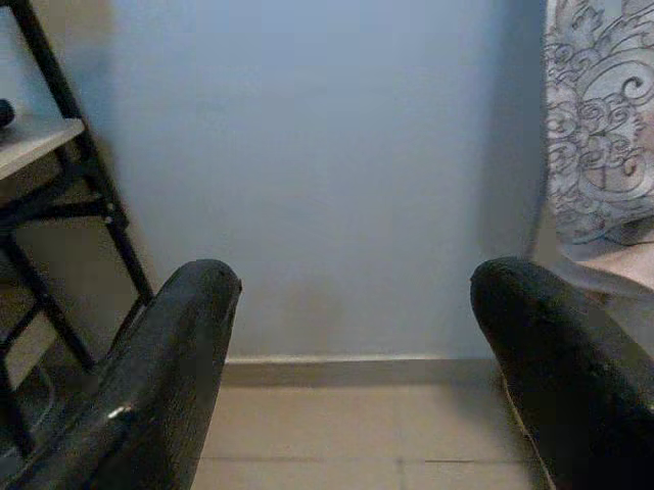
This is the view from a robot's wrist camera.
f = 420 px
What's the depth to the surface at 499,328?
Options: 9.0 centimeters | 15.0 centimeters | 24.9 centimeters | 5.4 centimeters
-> 9.0 centimeters
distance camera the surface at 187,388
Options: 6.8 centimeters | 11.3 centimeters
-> 6.8 centimeters
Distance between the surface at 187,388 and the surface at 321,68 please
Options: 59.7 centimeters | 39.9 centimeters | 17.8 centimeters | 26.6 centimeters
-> 59.7 centimeters
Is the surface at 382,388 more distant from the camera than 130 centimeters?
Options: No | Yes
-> No
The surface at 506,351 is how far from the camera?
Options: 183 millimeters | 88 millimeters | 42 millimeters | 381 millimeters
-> 88 millimeters
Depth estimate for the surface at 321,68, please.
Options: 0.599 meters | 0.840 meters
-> 0.599 meters
